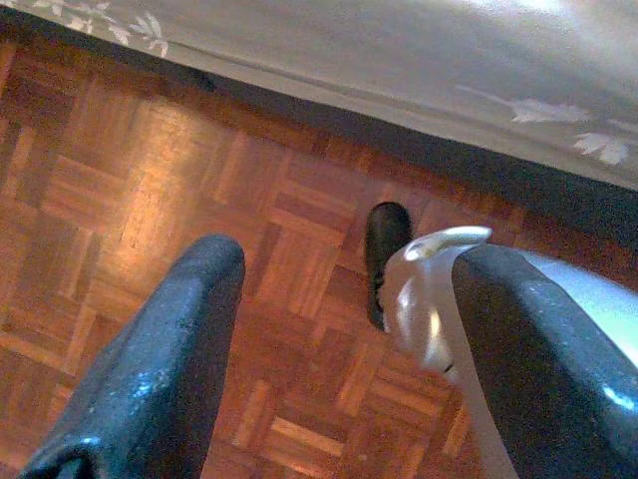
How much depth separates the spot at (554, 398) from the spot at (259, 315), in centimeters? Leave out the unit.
63.3
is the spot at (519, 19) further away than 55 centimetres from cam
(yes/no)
no
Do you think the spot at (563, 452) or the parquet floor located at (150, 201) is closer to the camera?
spot at (563, 452)
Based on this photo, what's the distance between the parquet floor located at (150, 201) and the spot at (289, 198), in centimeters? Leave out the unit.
24.0
